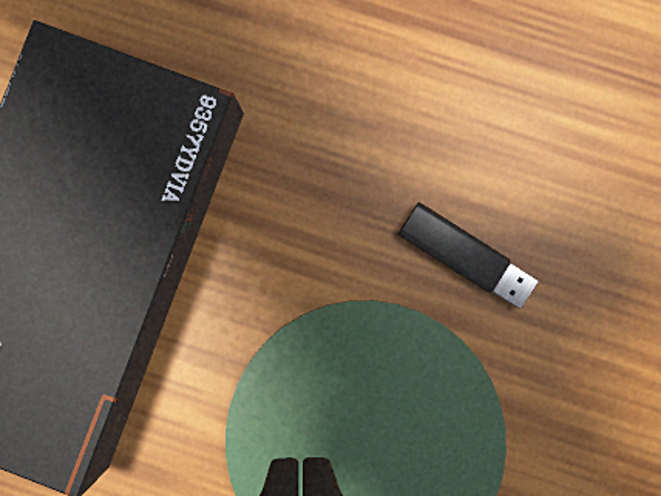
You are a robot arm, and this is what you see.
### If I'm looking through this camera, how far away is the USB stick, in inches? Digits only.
9.8

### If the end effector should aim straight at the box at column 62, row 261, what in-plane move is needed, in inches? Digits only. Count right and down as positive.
[-2.9, -0.2]

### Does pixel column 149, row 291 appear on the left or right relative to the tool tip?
left

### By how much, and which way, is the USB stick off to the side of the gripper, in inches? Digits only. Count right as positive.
2.4

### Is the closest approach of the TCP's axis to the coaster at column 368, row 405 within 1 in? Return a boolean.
false

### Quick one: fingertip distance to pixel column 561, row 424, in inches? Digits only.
6.1

